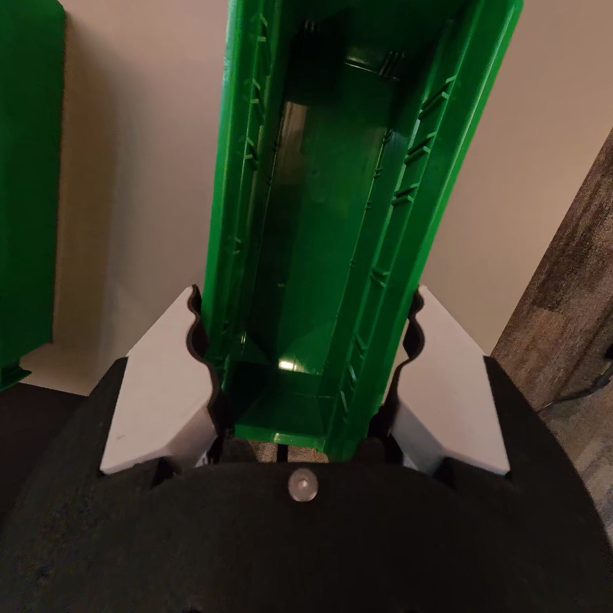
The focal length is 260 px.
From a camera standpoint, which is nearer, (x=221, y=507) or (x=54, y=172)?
(x=221, y=507)

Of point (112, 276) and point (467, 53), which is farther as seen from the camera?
point (112, 276)

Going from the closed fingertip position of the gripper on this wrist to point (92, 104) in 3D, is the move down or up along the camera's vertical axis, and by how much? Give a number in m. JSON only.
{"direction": "up", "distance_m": 0.142}

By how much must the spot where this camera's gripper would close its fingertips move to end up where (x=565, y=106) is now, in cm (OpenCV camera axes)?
(21.7, -15.3, 6.3)

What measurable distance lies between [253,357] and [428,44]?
240 mm

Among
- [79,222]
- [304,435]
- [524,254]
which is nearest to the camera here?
[304,435]

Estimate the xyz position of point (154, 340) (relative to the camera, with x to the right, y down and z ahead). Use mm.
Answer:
(-53, 12, 89)

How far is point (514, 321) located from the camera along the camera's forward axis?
1.01 meters

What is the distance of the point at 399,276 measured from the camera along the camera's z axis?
133 millimetres

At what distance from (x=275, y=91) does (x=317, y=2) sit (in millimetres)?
48

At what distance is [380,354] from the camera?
0.14 m

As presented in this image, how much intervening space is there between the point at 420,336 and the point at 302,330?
0.443 feet

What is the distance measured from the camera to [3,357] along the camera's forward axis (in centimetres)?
20.0

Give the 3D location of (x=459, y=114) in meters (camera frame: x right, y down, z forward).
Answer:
(0.067, -0.084, 0.112)

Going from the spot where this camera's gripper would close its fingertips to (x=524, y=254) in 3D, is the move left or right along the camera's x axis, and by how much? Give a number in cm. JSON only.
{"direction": "right", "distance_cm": 21.0}

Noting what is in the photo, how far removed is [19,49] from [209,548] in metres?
0.28

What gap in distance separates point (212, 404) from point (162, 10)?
279mm

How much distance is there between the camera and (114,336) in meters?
0.25

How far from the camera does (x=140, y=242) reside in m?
0.23

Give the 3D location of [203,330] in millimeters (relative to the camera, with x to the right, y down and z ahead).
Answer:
(-41, 10, 102)

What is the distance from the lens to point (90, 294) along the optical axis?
24.0 cm

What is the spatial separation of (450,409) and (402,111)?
18.3 centimetres

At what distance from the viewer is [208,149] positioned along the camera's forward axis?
0.21m

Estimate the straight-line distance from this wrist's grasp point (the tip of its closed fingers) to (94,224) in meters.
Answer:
0.21

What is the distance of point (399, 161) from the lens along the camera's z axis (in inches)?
6.19

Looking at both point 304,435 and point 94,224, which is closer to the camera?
point 304,435

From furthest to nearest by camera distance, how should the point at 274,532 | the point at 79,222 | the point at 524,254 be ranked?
the point at 524,254
the point at 79,222
the point at 274,532
